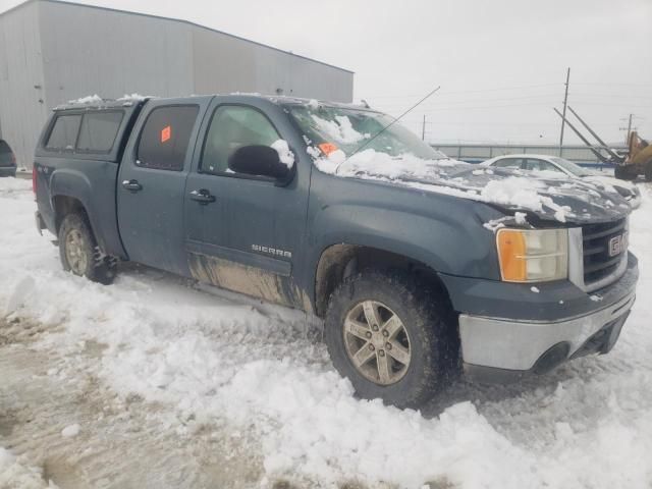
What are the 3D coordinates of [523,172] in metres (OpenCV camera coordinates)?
(1.41, -0.51, 3.61)

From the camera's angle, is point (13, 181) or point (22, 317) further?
point (13, 181)

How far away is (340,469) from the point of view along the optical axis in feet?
7.54

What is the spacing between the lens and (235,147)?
3.51 metres

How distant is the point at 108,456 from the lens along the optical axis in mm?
2395

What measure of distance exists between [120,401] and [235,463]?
2.94 feet

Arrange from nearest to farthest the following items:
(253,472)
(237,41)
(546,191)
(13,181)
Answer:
(253,472), (546,191), (13,181), (237,41)

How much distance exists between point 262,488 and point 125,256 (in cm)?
289

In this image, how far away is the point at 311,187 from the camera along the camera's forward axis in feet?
9.84

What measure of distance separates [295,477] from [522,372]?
3.85 feet

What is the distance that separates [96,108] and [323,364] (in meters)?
3.39

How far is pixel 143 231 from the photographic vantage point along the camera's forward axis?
13.4 ft

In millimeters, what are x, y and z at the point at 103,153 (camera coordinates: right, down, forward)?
(-2006, -822, 4535)

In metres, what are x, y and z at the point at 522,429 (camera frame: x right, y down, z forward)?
(1.04, 0.98, 2.66)

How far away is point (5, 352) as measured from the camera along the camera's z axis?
137 inches

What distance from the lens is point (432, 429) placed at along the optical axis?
2.56 metres

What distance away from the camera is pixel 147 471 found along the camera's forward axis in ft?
7.57

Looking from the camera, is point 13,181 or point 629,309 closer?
point 629,309

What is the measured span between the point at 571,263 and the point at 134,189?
323 cm

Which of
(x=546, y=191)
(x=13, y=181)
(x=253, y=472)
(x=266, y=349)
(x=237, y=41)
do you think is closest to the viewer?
(x=253, y=472)

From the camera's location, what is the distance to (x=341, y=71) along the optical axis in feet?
107

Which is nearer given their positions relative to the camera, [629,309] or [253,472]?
[253,472]

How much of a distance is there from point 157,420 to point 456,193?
6.43 feet
